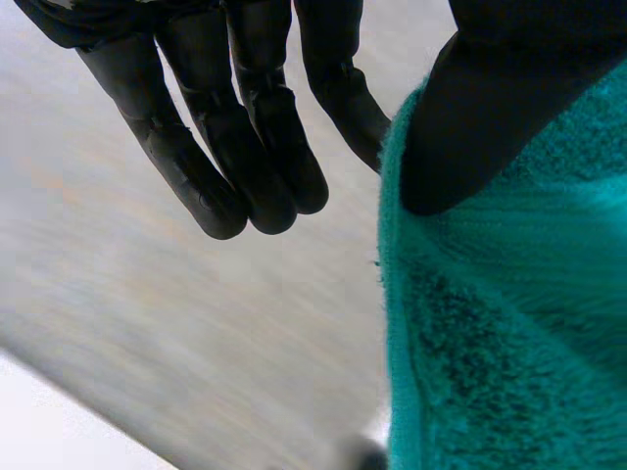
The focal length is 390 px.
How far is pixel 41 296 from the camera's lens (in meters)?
0.559

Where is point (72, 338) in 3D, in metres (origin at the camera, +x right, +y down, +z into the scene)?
(-0.364, 0.150, 0.572)

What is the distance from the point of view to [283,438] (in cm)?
60.7

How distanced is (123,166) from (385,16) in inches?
17.11

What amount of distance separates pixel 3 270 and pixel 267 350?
0.399 m

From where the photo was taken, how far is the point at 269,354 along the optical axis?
0.595 m

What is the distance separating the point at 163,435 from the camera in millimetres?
601

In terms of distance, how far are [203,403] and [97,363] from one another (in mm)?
171

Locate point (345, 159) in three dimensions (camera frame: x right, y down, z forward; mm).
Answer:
(46, -117, 569)

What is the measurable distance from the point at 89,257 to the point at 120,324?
4.35 inches

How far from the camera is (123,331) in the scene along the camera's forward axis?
0.577m

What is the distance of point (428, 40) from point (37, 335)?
72.5 cm

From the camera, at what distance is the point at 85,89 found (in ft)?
1.719

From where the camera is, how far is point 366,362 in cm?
59.8

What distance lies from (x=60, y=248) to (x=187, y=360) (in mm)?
248

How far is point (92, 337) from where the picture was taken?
0.574 metres

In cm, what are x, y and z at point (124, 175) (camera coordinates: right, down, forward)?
(-27.0, -8.9, 54.5)

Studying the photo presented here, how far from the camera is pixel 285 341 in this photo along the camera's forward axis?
593mm
